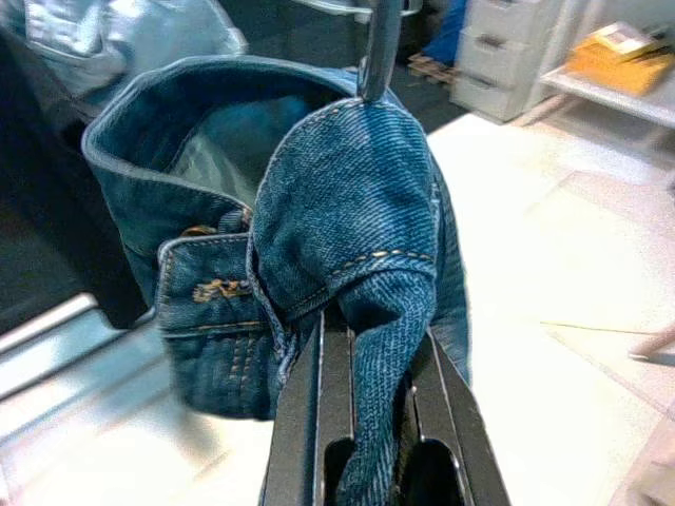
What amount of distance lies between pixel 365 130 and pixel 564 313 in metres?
1.119

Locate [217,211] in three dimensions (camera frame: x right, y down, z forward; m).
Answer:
(-0.039, -0.013, 0.135)

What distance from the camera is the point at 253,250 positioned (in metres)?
0.115

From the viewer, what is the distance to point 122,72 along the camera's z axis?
0.565 metres

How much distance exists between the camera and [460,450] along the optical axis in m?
0.064

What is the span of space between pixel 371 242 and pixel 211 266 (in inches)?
2.65

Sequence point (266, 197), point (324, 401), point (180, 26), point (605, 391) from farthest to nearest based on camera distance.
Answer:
point (605, 391)
point (180, 26)
point (266, 197)
point (324, 401)

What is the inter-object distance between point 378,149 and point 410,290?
30mm

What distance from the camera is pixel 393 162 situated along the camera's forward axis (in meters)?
0.087

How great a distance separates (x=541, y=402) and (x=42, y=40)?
1067 millimetres

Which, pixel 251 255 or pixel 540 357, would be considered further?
pixel 540 357

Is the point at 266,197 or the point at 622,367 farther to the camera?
the point at 622,367

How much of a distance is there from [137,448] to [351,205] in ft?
3.179

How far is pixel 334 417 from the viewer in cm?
6.8

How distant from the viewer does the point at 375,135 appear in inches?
3.46

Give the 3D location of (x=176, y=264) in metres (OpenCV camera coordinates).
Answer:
(-0.051, 0.004, 0.132)

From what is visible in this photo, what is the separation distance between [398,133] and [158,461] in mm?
956

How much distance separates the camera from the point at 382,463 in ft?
0.224

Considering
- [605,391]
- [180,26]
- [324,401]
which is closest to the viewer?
[324,401]

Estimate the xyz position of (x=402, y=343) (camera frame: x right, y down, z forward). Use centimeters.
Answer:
(1.1, 1.6, 7.4)

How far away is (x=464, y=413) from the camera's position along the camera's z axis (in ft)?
0.230

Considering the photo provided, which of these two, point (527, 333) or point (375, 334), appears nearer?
point (375, 334)

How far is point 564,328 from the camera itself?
3.348 ft
